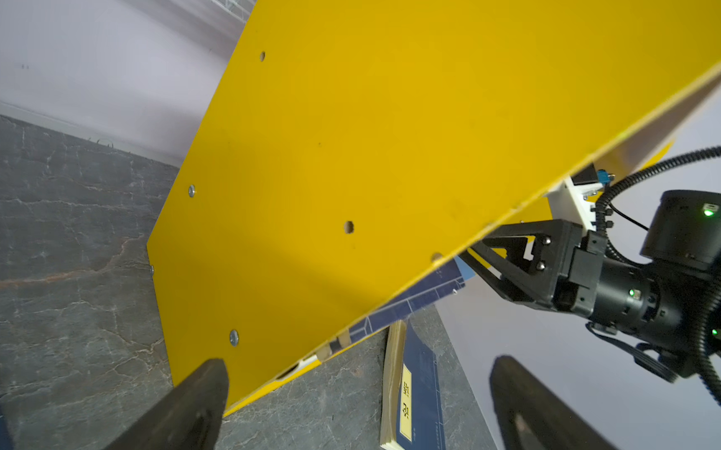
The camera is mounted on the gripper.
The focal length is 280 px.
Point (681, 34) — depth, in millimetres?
About 71 mm
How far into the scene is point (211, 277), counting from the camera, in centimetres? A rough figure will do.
About 23 cm
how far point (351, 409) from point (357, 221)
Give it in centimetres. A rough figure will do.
About 36 cm
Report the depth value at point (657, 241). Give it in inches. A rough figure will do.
About 10 in
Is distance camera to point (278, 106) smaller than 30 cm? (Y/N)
Y
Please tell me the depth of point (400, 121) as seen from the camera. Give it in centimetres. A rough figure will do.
About 12 cm
